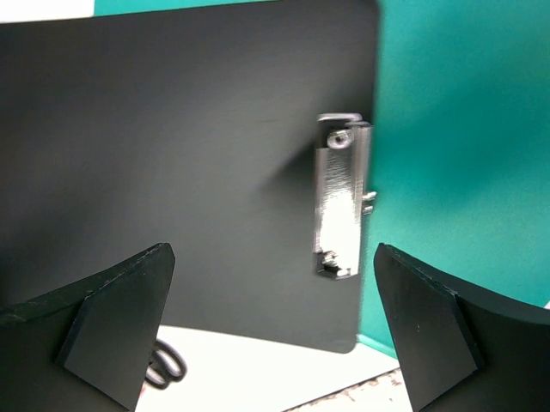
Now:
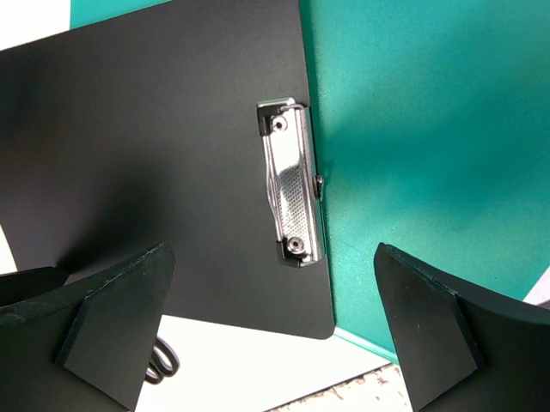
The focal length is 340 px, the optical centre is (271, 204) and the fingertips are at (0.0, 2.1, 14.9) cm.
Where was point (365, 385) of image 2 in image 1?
[378, 387]
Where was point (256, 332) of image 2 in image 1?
[270, 342]
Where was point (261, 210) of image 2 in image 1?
[296, 221]
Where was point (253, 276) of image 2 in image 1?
[279, 287]
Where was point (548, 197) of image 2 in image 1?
out of view
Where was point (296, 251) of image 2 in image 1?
[333, 263]
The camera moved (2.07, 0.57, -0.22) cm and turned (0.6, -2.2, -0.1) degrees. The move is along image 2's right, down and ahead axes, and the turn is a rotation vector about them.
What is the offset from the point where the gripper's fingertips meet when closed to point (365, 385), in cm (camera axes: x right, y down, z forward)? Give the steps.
In image 1: (378, 387)
Lens distortion: small
Without the rotation = (378, 387) rotated by (-0.6, 2.2, 0.1) degrees = (393, 394)
Parallax in x = 393 - 365 = 28 px
Pixels from centre = 393 - 271 = 122 px
Depth = (focal length * move right - pixels from centre * move ahead) / parallax = (340 * 2.07 - 122 * (-0.22)) / 28 = (703.8 - (-26.84)) / 28 = 730.64 / 28 = 26.1 cm
Right of the camera: about 7.3 cm
Down from the camera: about 14.1 cm
From the fingertips = (right, down, depth) - fingertips = (7.3, 14.1, 26.1) - (0.0, 2.1, 14.9) = (7.3, 12.0, 11.2) cm
Between the fingers? no
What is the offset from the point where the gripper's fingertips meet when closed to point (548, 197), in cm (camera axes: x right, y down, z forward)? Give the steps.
In image 1: out of view, so can't triangulate
Depth: about 16.5 cm
Right of the camera: about 13.7 cm
Down from the camera: about -0.3 cm
From the fingertips = (right, down, depth) - fingertips = (13.7, -0.3, 16.5) - (0.0, 2.1, 14.9) = (13.7, -2.4, 1.6) cm
Between the fingers? no
